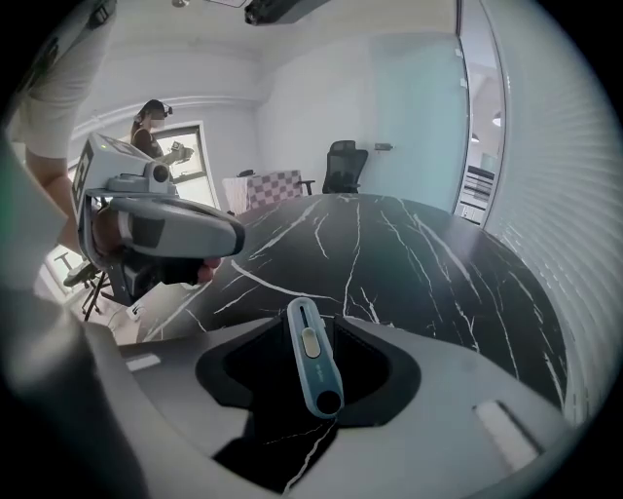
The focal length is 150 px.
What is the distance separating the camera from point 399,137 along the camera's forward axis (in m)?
1.23

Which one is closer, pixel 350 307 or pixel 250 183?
pixel 350 307

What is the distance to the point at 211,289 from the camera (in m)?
0.19

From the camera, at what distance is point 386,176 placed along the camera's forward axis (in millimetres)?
1517

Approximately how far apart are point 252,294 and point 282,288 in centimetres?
4.2

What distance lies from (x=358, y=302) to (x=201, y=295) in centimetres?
21.9

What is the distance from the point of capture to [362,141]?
1.49 m

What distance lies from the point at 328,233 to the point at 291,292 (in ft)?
0.55

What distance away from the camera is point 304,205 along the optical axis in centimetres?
49.7

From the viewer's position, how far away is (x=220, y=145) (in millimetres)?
2174

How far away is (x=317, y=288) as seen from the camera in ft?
0.61

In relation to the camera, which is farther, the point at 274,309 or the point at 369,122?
the point at 369,122

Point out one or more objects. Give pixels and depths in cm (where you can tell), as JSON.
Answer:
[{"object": "utility knife", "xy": [312, 364]}, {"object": "black table", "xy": [419, 262], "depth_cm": 20.8}]

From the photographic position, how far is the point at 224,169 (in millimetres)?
2416

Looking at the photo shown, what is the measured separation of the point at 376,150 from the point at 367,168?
0.23m

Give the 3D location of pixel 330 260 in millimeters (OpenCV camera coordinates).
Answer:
(30, 22, 233)

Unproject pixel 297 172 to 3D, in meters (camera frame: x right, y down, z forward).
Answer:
(-0.165, -0.863, 1.592)

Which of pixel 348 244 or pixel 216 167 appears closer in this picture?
pixel 348 244
